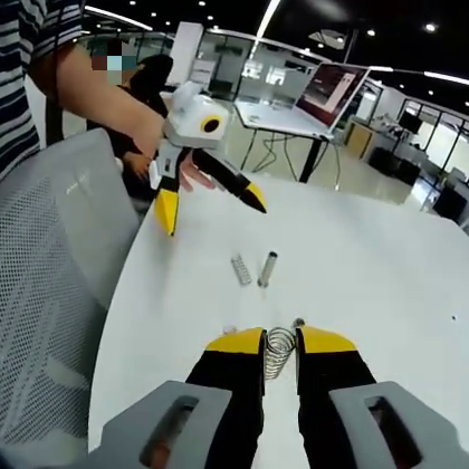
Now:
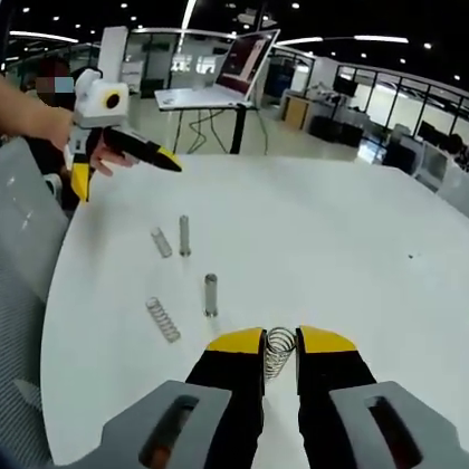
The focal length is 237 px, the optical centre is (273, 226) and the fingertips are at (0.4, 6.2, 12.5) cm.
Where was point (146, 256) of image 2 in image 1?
[225, 280]
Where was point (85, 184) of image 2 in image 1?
[172, 216]
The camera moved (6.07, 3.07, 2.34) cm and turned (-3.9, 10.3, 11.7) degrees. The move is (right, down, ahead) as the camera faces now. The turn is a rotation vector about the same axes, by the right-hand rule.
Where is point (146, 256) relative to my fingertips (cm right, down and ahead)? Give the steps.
Same point in image 1: (225, 280)
Lens distortion: too large to triangulate
Depth ≈ 28.3 cm
Right of the camera ≈ -17.0 cm
Down from the camera ≈ 4.0 cm
Offset = (right, down, depth) − fingertips = (-17.0, 4.0, 28.3) − (0.4, 6.2, 12.5) = (-17.4, -2.2, 15.8) cm
Between the fingers? no
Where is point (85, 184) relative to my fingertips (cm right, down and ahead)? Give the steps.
Same point in image 1: (172, 216)
Lens distortion: too large to triangulate
Depth ≈ 18.3 cm
Right of the camera ≈ -19.3 cm
Down from the camera ≈ -4.3 cm
Offset = (right, down, depth) − fingertips = (-19.3, -4.3, 18.3) − (0.4, 6.2, 12.5) = (-19.7, -10.5, 5.8) cm
Between the fingers? no
